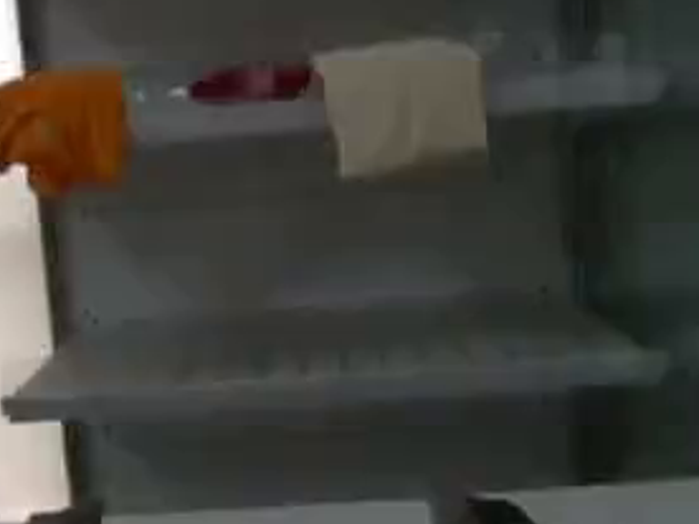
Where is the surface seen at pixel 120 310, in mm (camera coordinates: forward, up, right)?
(1484, -86, -416)

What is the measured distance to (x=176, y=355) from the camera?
1.26 meters

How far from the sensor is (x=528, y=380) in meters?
1.14

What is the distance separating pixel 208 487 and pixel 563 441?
64.8 centimetres

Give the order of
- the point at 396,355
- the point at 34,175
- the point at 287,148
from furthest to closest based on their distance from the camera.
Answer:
the point at 287,148
the point at 396,355
the point at 34,175

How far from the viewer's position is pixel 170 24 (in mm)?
1448

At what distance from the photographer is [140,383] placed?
114.2 cm

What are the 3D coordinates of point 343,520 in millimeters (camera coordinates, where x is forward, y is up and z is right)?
(574, -180, -5)

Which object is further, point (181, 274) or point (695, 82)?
point (181, 274)

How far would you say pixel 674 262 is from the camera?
117.6 centimetres

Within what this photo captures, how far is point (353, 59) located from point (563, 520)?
2.272ft

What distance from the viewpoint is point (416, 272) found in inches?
59.39

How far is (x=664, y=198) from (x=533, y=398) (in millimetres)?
462

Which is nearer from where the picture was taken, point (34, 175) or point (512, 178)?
point (34, 175)

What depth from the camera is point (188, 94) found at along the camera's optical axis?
4.052 ft

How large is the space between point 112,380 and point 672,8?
89.3 cm

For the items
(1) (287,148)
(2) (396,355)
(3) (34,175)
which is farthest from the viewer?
(1) (287,148)

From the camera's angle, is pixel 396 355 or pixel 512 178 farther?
pixel 512 178

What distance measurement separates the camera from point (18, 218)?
1654 millimetres

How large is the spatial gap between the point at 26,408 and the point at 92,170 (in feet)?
1.13

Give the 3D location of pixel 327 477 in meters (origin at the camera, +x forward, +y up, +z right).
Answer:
(1.522, -0.395, -0.041)

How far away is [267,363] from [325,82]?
39.9 centimetres

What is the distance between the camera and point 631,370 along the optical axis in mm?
1160
